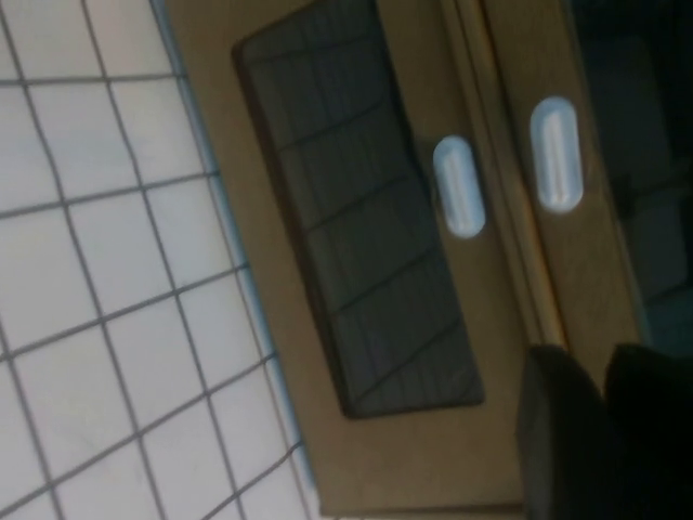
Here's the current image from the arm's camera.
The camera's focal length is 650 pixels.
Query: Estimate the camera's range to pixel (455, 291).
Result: 281 mm.
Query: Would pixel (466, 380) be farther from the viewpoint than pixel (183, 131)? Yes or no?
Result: No.
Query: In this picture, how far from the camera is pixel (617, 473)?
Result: 73 mm.
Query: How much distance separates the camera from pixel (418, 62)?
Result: 265 mm.
